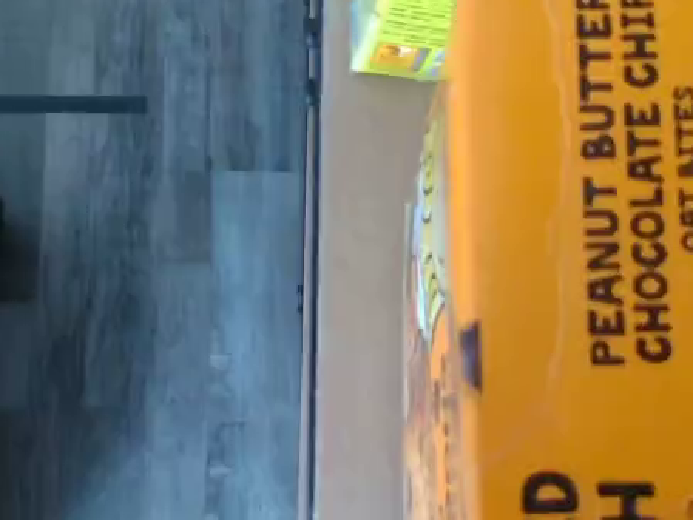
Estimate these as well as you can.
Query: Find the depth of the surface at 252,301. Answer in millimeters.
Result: It's 974 millimeters away.
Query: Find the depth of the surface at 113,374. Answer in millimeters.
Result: It's 958 millimeters away.
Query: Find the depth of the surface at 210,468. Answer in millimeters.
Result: It's 945 millimeters away.
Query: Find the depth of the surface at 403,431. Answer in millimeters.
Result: It's 257 millimeters away.
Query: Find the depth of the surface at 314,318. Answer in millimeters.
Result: It's 269 millimeters away.
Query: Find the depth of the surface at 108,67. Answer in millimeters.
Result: It's 1010 millimeters away.
